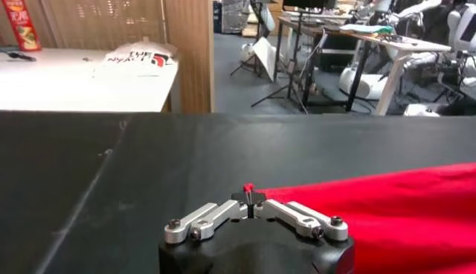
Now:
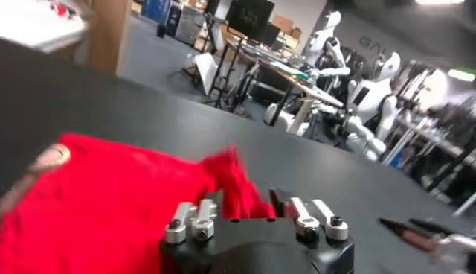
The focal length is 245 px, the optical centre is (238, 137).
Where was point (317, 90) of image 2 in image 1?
[409, 41]
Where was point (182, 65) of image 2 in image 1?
[239, 58]
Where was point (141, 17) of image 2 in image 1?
hidden
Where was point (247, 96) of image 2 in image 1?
[313, 69]
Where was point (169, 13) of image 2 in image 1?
[212, 11]
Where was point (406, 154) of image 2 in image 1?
out of view
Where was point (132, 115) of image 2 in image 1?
[285, 156]
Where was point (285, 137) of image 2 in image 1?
[429, 125]
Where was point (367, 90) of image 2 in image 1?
out of view
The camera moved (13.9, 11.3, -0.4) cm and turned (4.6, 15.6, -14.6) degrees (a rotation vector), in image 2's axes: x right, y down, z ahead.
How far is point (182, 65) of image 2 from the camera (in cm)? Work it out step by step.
Match in image 1: (239, 58)
Lens distortion: small
Without the rotation = (239, 58) rotated by (-4.6, -15.6, 14.6) degrees = (190, 72)
Disparity in x = 190 - 182 = 8 px, too small to triangulate
Depth ≈ 409.1 cm
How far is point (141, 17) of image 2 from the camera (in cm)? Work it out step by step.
Match in image 1: hidden, so can't triangulate
Depth ≈ 622.6 cm
